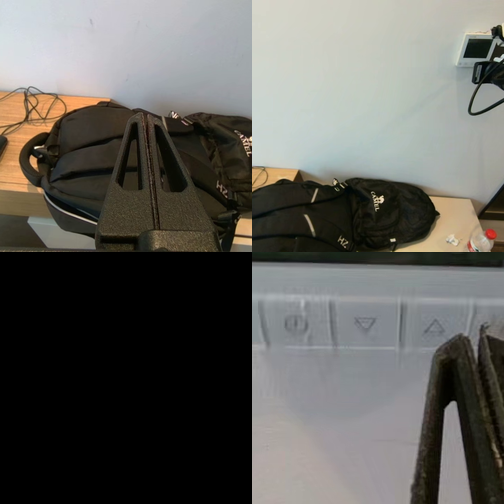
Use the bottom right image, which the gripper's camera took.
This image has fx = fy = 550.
Measured from the camera, the buttons at (364, 325) is 13 centimetres away.
Seen from the camera, the up-arrow button at (435, 325) lies at a depth of 12 centimetres.
Measured point to point, the up-arrow button at (435, 325) and pixel (255, 342) are 4 centimetres apart.
Pixel (422, 293) lies at roughly 12 centimetres from the camera.
Measured from the camera, pixel (414, 324) is 13 centimetres away.
The estimated depth of pixel (276, 371) from the camera is 16 centimetres.
Pixel (387, 337) has a depth from the camera of 13 centimetres.
Compared with pixel (333, 298), pixel (374, 451) is farther from the lens by 7 centimetres.
